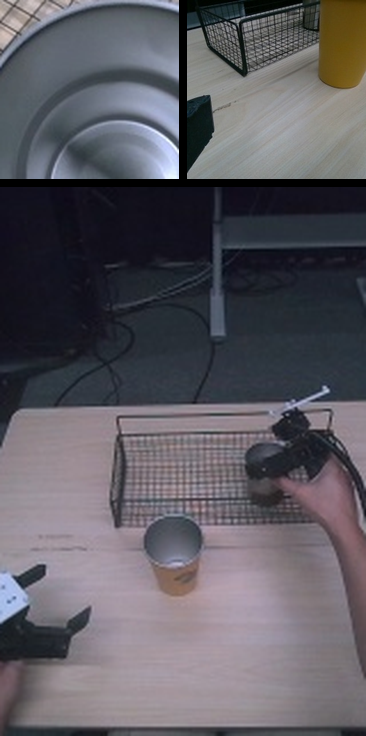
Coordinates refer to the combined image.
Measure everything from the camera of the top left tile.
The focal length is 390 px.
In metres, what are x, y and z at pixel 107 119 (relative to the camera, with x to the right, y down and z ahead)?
(0.006, 0.010, 0.131)

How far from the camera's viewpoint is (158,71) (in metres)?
0.112

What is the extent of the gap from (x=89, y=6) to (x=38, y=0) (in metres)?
0.113

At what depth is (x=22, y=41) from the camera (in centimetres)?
10.0

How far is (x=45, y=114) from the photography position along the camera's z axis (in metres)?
0.123

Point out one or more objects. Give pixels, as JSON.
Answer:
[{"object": "steel cup", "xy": [135, 156]}]

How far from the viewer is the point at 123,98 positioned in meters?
0.127

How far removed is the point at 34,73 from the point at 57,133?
0.087 ft

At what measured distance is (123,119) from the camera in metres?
0.130

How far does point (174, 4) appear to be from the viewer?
0.099 m

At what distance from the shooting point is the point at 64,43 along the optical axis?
4.34 inches

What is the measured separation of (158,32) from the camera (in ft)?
0.324

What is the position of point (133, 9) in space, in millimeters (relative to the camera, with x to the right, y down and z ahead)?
(12, -22, 105)
